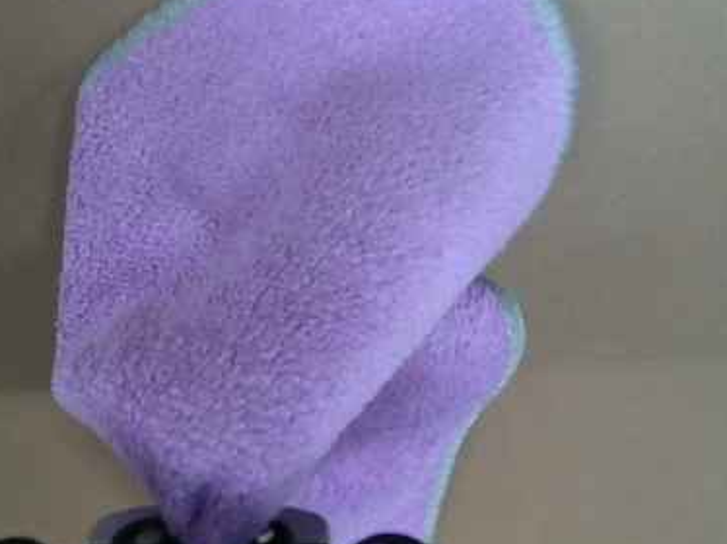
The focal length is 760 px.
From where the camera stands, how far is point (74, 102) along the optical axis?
155 millimetres

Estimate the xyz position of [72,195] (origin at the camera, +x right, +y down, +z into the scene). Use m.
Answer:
(-0.061, -0.016, 0.153)

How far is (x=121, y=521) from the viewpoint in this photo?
125mm

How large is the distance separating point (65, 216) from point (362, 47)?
7.8 cm

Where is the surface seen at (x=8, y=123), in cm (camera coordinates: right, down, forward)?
(-7.8, -3.2, 15.6)

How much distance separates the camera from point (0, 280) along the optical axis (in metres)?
0.174

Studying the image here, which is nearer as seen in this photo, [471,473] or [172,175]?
[172,175]

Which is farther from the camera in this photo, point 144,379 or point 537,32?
point 537,32

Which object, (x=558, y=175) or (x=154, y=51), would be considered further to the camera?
(x=558, y=175)

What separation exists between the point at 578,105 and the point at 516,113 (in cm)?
2.6

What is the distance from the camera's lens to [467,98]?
153mm

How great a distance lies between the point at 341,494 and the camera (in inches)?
7.42

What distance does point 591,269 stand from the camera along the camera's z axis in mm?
196

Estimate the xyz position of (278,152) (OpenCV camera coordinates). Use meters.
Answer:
(-0.017, -0.024, 0.151)

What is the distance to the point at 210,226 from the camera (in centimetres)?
15.1

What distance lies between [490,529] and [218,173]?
14.3 centimetres

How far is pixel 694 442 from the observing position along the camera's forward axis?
22.9cm

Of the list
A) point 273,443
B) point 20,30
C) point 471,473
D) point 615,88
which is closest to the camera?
point 273,443

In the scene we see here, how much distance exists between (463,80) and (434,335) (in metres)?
0.061

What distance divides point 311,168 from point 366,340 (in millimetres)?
36

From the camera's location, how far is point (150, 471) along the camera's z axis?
126 millimetres

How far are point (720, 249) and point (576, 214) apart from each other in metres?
0.040

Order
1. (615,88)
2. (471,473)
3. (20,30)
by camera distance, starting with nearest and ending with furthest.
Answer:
(20,30)
(615,88)
(471,473)
